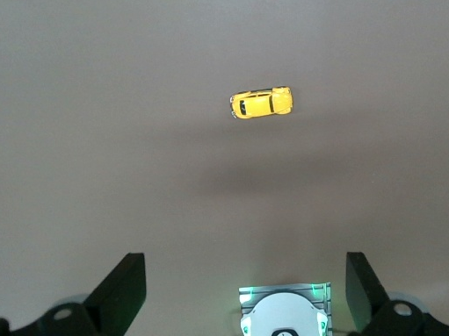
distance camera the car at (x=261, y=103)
Roughly 582 mm.
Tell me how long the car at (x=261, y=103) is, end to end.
Roughly 107 mm.
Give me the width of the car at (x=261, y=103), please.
Roughly 44 mm.
